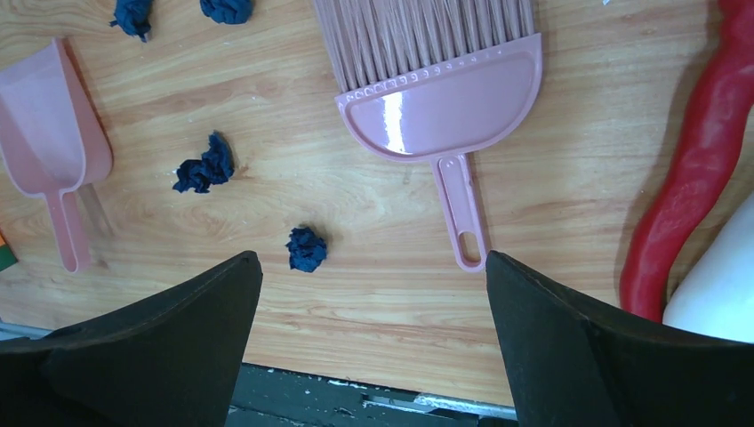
Distance from the fingertips to the handle at (x=451, y=171): 11.3 centimetres.
Measured sideways from the fingers, the position of the pink plastic dustpan at (x=53, y=141) is 32.1 centimetres left.
The pink plastic dustpan at (x=53, y=141) has a depth from the camera of 38.5 centimetres.
